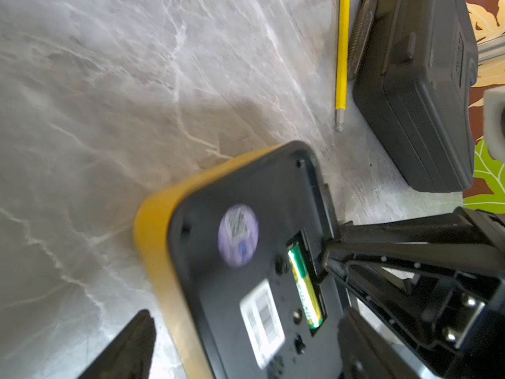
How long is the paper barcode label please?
3.4 cm
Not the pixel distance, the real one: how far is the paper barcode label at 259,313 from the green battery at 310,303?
4.0 cm
